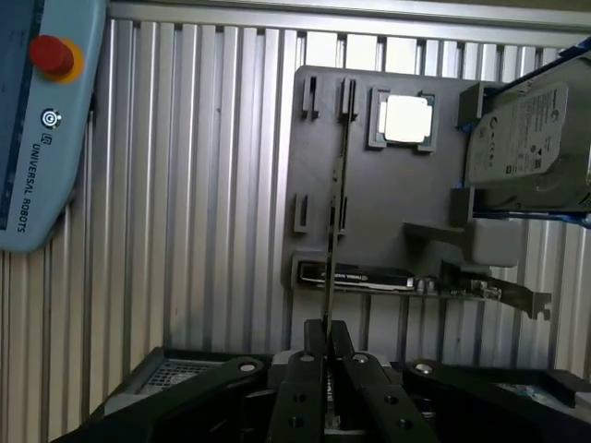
Q: Which is farther from the spot the photo was taken from, the hard drive at pixel (526, 139) or the ribbed metal table at pixel (204, 185)? Reply in plain English.
A: I think the ribbed metal table.
Q: Which is farther from the spot the photo was taken from, the spot at (538, 129) or the holder tray at pixel (370, 222)? Reply in plain English.
A: I think the holder tray at pixel (370, 222).
Q: How far into the scene is the silver chip at pixel (405, 117), counting from the camera, in centimetres? Reply in plain English.
A: The camera is 34.0 cm from the silver chip at pixel (405, 117).
Q: Taking depth into account, what's the distance between the silver chip at pixel (405, 117) and the ribbed metal table at pixel (204, 185), in centimetres? Reply in plain English.
A: Close to 20.3 cm.
